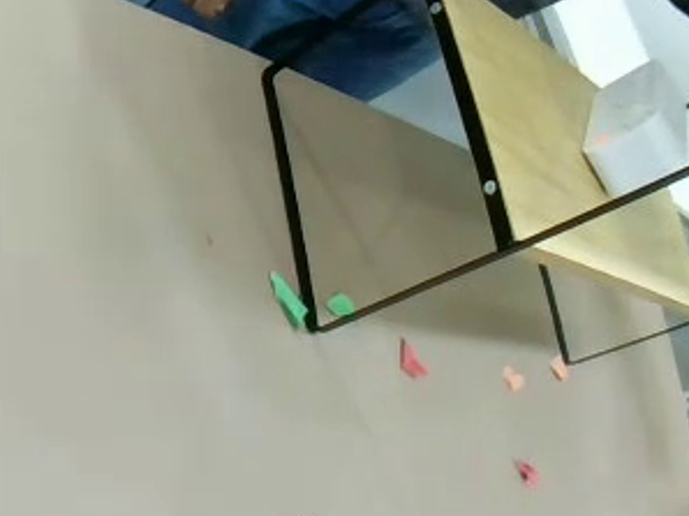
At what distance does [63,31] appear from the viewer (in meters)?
0.526

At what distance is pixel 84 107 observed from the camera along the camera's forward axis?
0.513m

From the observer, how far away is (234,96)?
2.104 ft

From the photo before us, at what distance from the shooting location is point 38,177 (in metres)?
0.462

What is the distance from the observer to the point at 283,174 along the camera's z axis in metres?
0.635
